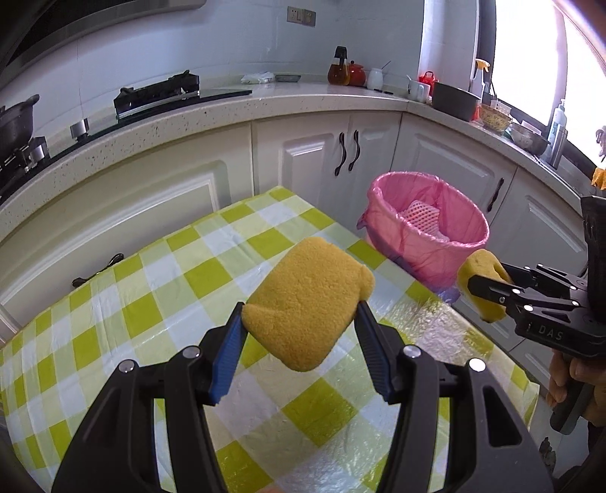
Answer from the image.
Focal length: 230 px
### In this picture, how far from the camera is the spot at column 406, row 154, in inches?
29.8 inches

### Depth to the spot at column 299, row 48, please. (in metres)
0.813 metres

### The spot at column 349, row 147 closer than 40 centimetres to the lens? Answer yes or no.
no

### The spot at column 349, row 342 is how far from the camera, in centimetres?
25.3 centimetres

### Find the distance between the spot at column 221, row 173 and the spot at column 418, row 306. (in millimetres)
402 millimetres

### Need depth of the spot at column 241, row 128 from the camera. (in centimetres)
37.1 centimetres

